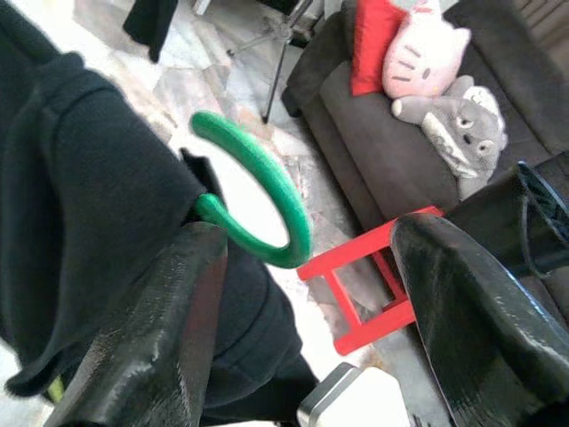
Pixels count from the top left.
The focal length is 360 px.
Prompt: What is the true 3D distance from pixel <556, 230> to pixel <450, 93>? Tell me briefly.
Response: approx 26.2 in

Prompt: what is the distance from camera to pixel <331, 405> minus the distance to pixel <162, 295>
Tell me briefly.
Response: Around 4.6 in, I think.

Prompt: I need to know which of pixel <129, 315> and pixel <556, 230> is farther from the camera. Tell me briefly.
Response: It would be pixel <556, 230>.

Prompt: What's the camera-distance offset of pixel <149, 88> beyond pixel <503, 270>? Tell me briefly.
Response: Pixel <149, 88> sits 41.1 in further back.

